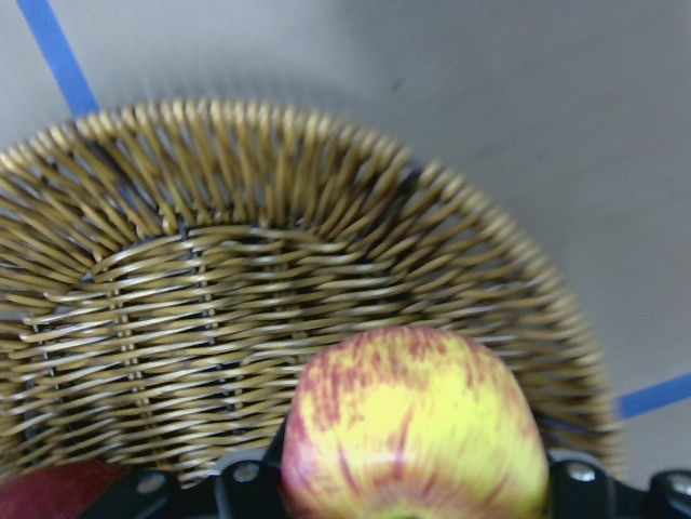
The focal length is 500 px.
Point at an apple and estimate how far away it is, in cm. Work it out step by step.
Location: (411, 422)
Edge pixels: (286, 422), (533, 422)
Span in the image = 533 - 286 = 247 px
Physical span: about 5.8 cm
Depth = focal length * physical span / span in the image = 500 * 5.8 / 247 = 11.7 cm
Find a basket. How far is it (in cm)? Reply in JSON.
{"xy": [192, 243], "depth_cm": 17.2}
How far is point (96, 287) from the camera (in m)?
0.176
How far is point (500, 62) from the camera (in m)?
0.166
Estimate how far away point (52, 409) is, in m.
0.184
